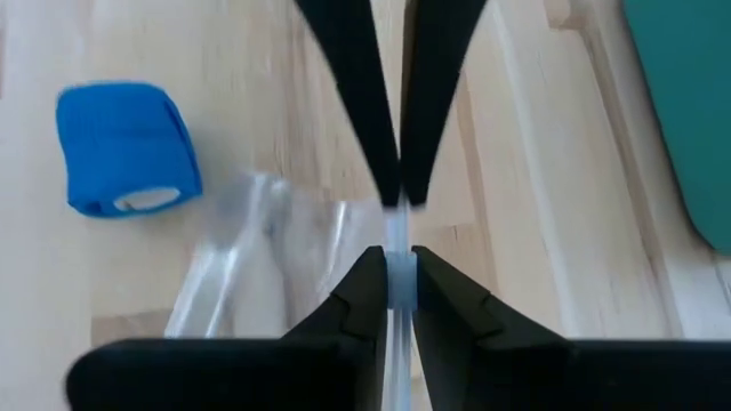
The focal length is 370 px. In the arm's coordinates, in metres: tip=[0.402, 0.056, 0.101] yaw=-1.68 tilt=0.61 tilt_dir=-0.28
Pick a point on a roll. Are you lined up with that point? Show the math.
Roll: pixel (133, 172)
Going straight down, the gripper lands at: (360, 281)
Error right in the picture ~ -0.106 m
Error up in the picture ~ 0.044 m
Picture right, in the arm's axes = (cos(yaw), sin(yaw)) = (cos(-1.68), sin(-1.68)) = (-0.109, -0.994)
Picture up, in the arm's axes = (-sin(yaw), cos(yaw)) = (0.994, -0.109)
Move = error right * picture right + error up * picture up = -0.106 * (-0.109, -0.994) + 0.044 * (0.994, -0.109) = (0.055, 0.101) m
Target = tip + move = (0.402, 0.056) + (0.055, 0.101) = (0.457, 0.157) m
Length of the move = sqrt(0.055**2 + 0.101**2) = 0.115 m
Lined up (within 0.02 m)? 0.115 >= 0.02, so no
